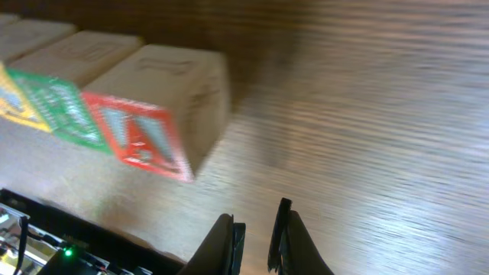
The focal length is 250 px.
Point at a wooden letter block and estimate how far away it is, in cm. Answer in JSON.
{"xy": [65, 65], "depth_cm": 7.4}
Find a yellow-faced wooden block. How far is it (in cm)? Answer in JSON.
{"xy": [17, 111], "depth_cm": 9.1}
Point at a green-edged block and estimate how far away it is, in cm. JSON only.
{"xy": [51, 92], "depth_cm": 7.3}
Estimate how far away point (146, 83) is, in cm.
6.6
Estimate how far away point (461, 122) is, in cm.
6.5
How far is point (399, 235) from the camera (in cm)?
10.5
